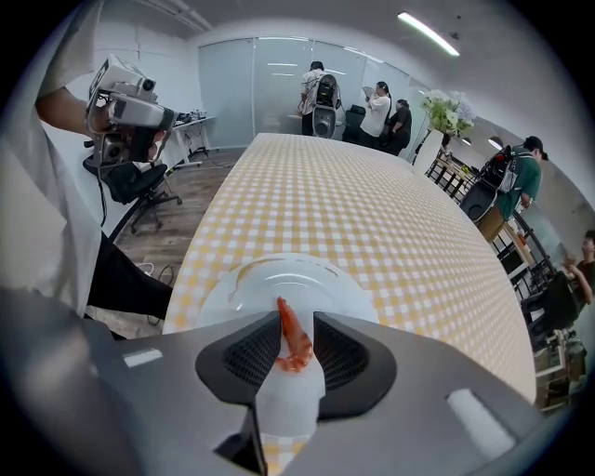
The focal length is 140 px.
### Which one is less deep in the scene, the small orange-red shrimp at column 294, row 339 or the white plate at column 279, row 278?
small orange-red shrimp

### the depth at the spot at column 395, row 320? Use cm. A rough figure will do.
12

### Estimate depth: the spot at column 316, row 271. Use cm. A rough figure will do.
14

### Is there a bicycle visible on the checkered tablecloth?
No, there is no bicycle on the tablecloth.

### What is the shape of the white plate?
Round, with a curved rim

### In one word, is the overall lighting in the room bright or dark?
Bright

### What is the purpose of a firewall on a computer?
Blocking unauthorised network traffic

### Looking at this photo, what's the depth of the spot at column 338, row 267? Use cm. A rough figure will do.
15

